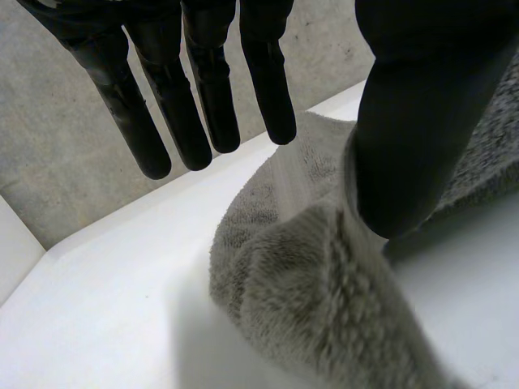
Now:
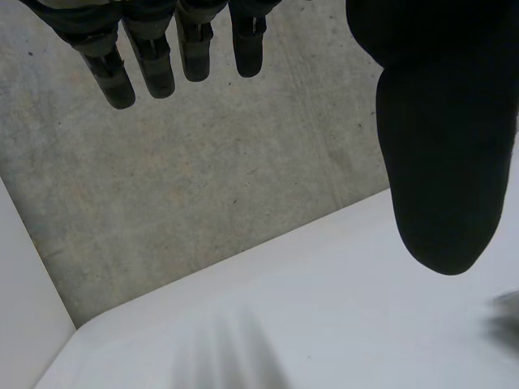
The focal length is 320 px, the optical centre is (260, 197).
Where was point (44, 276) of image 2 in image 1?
[3, 205]
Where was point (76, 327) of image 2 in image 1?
[46, 249]
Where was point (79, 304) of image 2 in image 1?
[45, 230]
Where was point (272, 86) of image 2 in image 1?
out of view
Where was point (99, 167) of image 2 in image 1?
[38, 94]
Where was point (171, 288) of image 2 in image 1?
[131, 205]
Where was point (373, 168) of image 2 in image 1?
[312, 80]
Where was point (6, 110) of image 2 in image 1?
out of view
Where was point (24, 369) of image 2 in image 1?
[2, 277]
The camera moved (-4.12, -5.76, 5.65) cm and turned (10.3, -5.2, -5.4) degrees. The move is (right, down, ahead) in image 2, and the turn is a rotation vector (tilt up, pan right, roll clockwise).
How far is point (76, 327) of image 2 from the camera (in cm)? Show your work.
Same point in image 1: (46, 249)
Lens distortion: small
Corrected for the turn = (46, 249) rotated by (-10.3, 5.2, 5.4) degrees = (72, 287)
Parallax in y = 287 − 327 = -40 px
Pixels from centre = 287 − 197 = 90 px
Depth = (focal length × move down − pixels from centre × move ahead) ÷ parallax = (320 × (-5.76) − 90 × 5.65) ÷ (-40) = (-1843.2 − 508.5) ÷ (-40) = -2351.7 ÷ (-40) = 58.8 cm
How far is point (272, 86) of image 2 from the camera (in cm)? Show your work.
Same point in image 1: out of view, so can't triangulate
Depth by eye ≈ 63.4 cm
